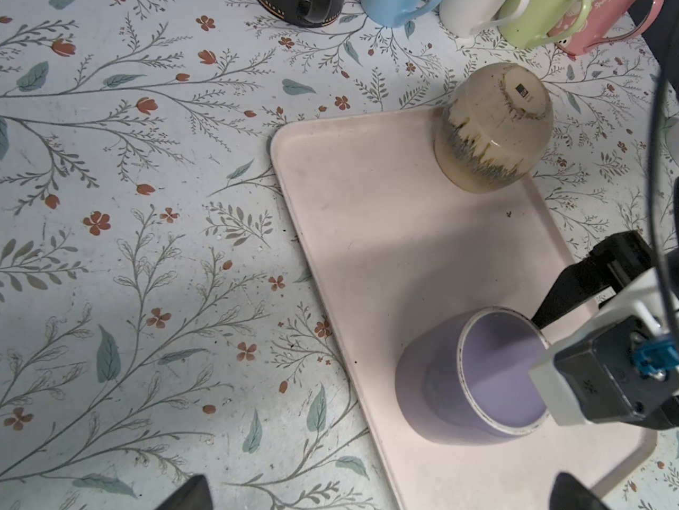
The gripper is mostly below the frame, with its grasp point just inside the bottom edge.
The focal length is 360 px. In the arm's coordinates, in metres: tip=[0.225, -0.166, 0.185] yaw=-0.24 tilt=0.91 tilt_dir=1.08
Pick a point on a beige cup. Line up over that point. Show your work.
Beige cup: at (492, 132)
Spot straight below the gripper: (303, 465)
Error right in the picture: about 0.131 m
Error up in the picture: about 0.245 m
Picture right, in the arm's axes = (cos(yaw), sin(yaw)) = (cos(-0.24), sin(-0.24)) = (0.971, -0.238)
Picture up, in the arm's axes = (-sin(yaw), cos(yaw)) = (0.238, 0.971)
Move = error right * picture right + error up * picture up = 0.131 * (0.971, -0.238) + 0.245 * (0.238, 0.971) = (0.186, 0.207) m
Goal = tip + move = (0.225, -0.166) + (0.186, 0.207) = (0.411, 0.041) m
Length of the move = sqrt(0.186^2 + 0.207^2) = 0.278 m
Already lined up (within 0.02 m)? 0.278 >= 0.02, so no
